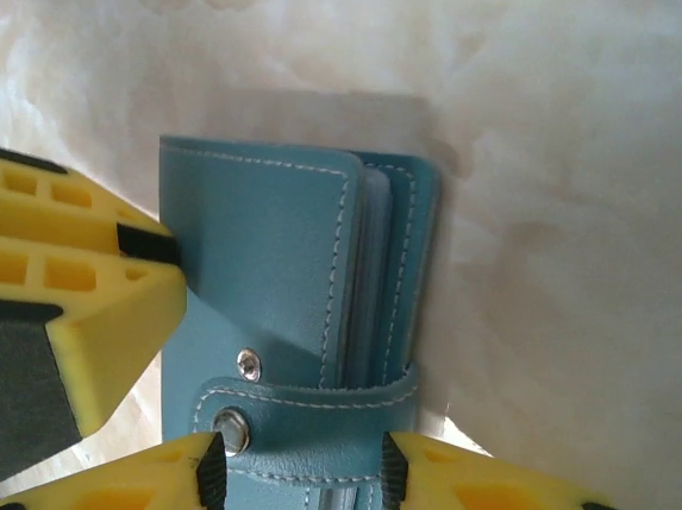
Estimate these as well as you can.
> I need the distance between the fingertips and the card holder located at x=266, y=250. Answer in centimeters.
4.3
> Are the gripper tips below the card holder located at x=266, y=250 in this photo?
yes
